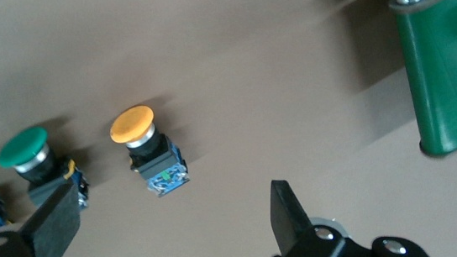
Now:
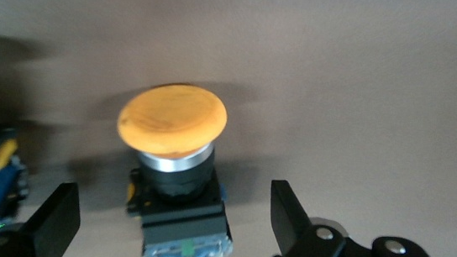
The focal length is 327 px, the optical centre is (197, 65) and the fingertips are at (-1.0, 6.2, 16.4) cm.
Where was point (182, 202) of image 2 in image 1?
[152, 156]
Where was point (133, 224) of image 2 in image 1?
[136, 174]
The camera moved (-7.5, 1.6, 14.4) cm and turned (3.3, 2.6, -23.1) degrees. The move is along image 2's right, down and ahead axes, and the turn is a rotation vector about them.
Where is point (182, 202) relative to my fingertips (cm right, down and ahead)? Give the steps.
Same point in image 1: (152, 156)
Lens distortion: small
Without the rotation = (152, 156) rotated by (-3.3, -2.6, 23.1) degrees = (99, 148)
Disparity in x = 99 - 182 = -83 px
Pixels from centre = 99 - 197 = -98 px
Depth = (focal length · move right - pixels from centre · move ahead) / disparity = (327 · (-7.5) - (-98) · 14.4) / (-83) = (-2452.5 - (-1411.2)) / (-83) = -1041.3 / (-83) = 12.5 cm
Right of the camera = (x - centre x) · depth / focal length = (182 - 197) · 12.5 / 327 = -0.6 cm
Down from the camera = (y - centre y) · depth / focal length = (202 - 65) · 12.5 / 327 = 5.2 cm
From the fingertips = (right, down, depth) - fingertips = (-0.6, 5.2, 12.5) - (-1.0, 6.2, 16.4) = (0.4, -1.0, -3.9) cm
Between the fingers? maybe
